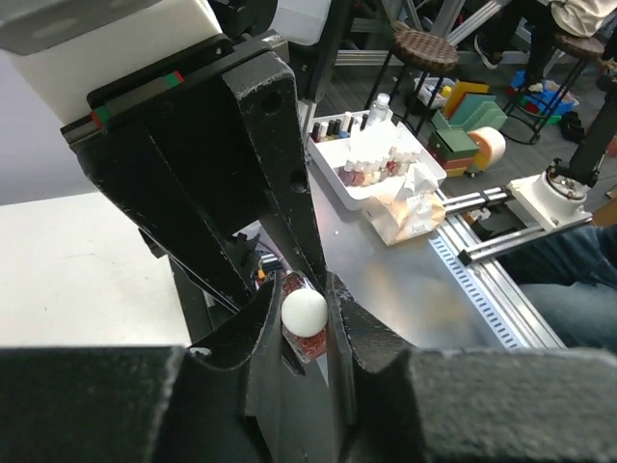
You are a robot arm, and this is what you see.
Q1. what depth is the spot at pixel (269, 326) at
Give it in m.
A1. 0.092

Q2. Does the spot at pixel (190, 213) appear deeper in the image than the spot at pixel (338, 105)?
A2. no

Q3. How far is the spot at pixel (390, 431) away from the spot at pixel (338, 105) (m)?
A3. 2.555

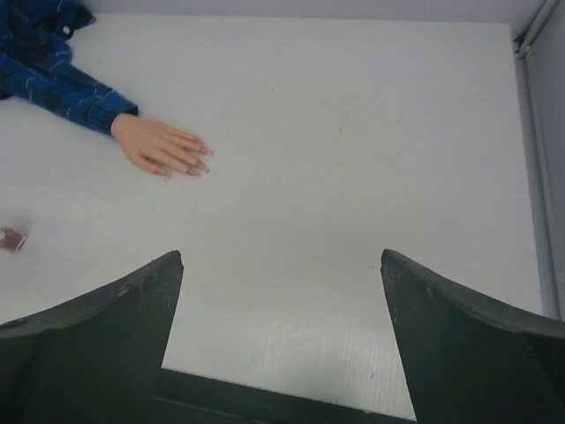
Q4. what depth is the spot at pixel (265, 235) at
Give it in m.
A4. 0.523

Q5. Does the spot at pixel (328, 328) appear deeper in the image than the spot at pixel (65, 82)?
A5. no

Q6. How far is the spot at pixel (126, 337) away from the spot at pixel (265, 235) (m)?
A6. 0.425

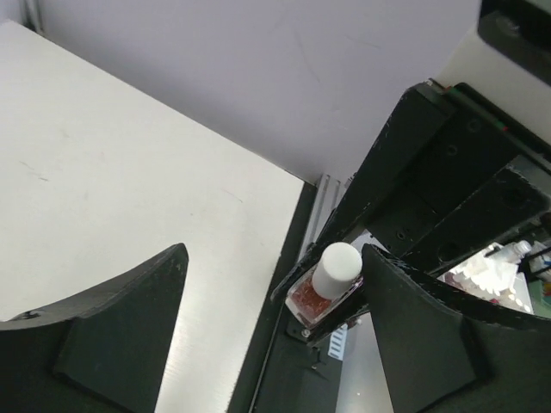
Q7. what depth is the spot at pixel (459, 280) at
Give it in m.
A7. 0.761

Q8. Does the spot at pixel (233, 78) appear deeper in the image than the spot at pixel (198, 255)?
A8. yes

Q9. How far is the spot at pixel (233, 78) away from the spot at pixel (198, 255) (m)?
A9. 0.374

